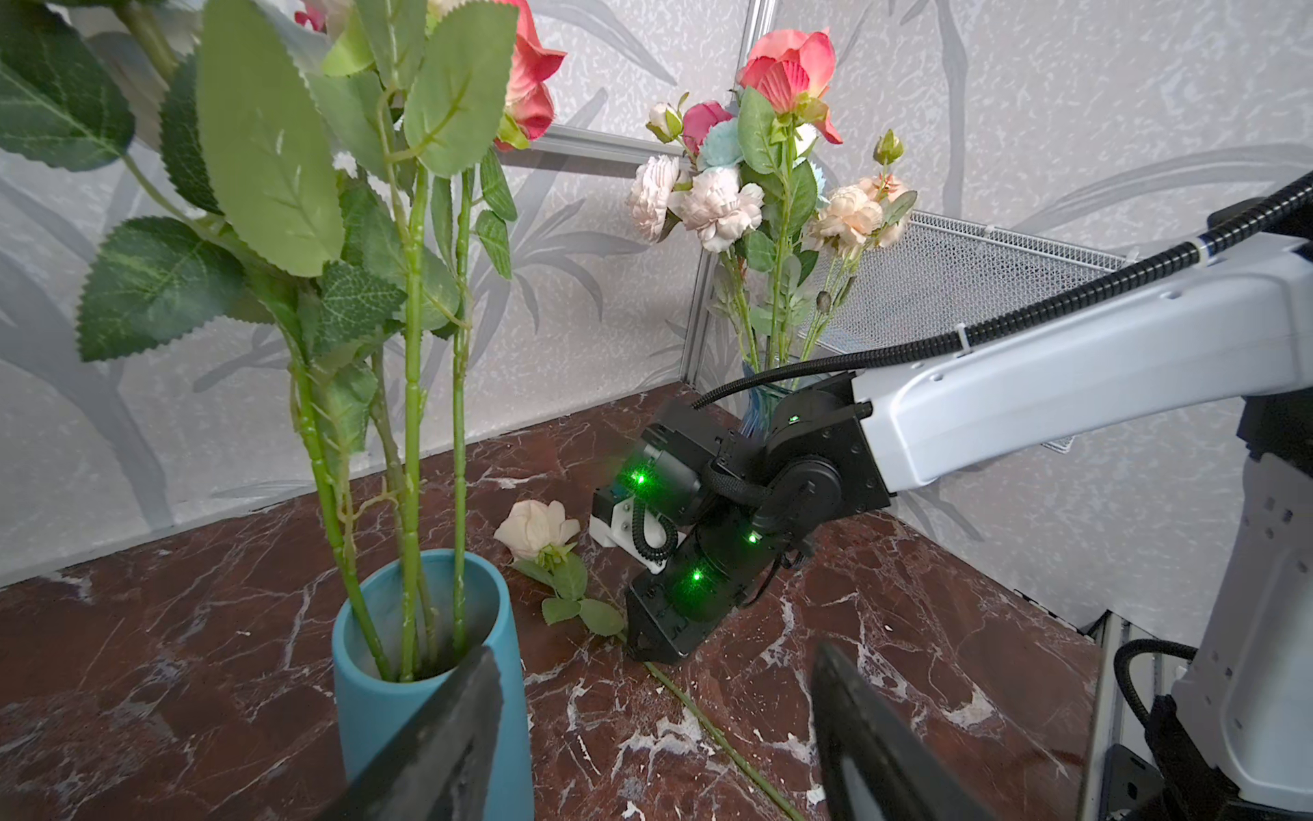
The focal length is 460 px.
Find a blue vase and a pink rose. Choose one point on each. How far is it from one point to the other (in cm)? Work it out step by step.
Blue vase: pixel (376, 705), depth: about 17.8 cm
Pink rose: pixel (695, 115), depth: about 47.0 cm
Gap in the image plane: about 41.6 cm
Depth gap = 47.0 - 17.8 = 29.2 cm
Distance = sqrt(gap in the image plane^2 + depth gap^2) = sqrt(41.6^2 + 29.2^2) = 50.8 cm
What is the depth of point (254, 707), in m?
0.35
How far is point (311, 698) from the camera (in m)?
0.36
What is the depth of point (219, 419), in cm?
48.9
